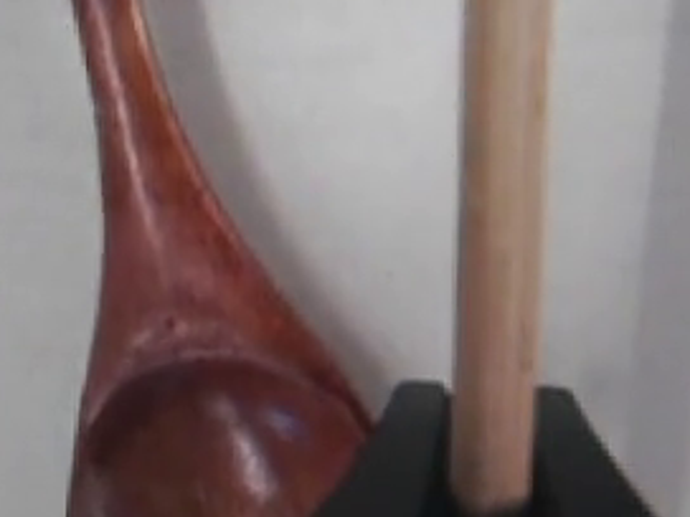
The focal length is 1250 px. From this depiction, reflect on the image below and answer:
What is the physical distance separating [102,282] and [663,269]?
61 millimetres

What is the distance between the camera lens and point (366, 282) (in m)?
0.139

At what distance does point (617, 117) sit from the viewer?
126 mm

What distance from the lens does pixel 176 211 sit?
0.136 meters

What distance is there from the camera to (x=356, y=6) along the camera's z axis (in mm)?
131

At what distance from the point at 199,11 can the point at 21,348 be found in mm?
47

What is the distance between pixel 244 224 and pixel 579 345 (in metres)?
0.039

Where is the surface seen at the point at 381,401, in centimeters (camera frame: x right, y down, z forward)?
(0.4, 1.6, 14.3)

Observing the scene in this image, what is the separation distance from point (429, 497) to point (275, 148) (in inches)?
2.17

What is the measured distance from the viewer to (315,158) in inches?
5.39

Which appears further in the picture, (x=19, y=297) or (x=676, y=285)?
(x=19, y=297)

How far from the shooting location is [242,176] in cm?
14.0

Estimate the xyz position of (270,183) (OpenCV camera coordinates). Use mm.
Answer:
(-8, -8, 139)

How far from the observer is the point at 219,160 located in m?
0.140

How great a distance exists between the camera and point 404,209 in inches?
5.34

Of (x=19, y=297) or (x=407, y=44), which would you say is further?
(x=19, y=297)

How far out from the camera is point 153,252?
0.448 ft

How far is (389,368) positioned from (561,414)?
0.034 metres

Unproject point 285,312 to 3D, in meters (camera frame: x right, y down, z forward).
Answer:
(-0.006, 0.006, 0.138)
